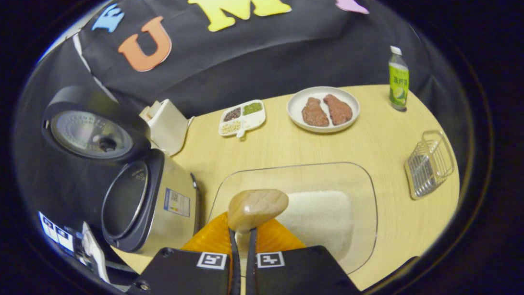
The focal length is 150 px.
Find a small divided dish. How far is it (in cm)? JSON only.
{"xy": [247, 118], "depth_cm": 49.9}
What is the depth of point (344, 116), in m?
0.327
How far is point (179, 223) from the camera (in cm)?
22.0
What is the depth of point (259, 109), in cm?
50.7
